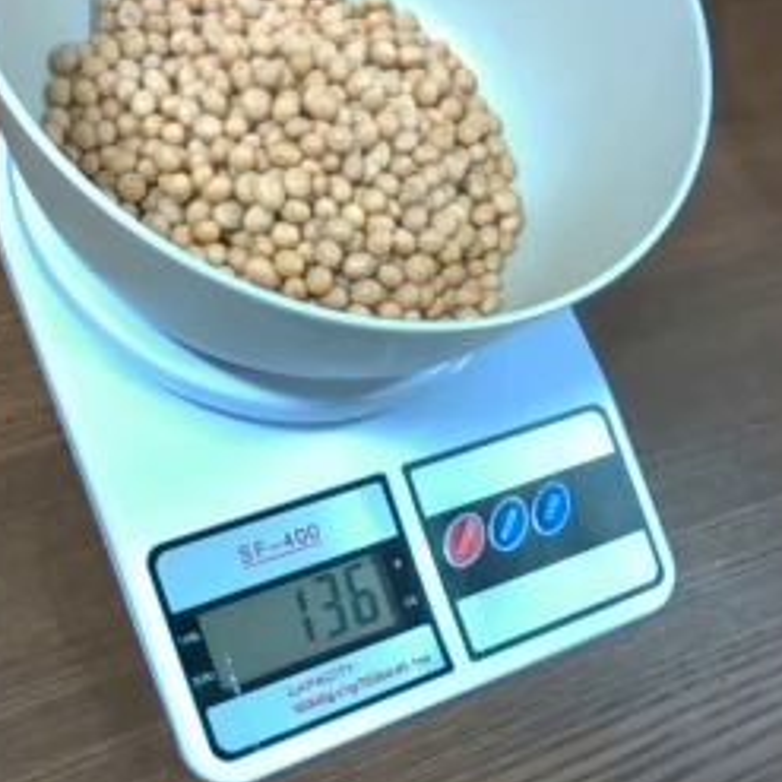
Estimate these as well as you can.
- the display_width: 1.9 centimeters.
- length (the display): 4.9 centimeters.
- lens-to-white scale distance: 27.1 centimeters.
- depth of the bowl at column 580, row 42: 26.3 centimeters.
